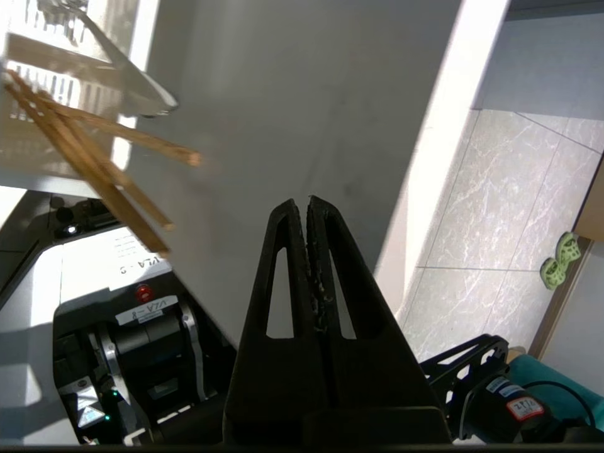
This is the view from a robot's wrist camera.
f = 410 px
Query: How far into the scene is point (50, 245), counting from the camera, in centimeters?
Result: roughly 56.5 centimeters
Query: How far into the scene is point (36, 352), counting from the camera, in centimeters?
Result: roughly 61.0 centimeters
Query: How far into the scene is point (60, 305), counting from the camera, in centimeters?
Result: roughly 60.2 centimeters
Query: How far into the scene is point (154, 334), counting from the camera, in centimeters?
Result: roughly 76.0 centimeters
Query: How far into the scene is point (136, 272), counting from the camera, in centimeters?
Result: roughly 64.2 centimeters
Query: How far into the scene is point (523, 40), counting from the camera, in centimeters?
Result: roughly 61.4 centimeters
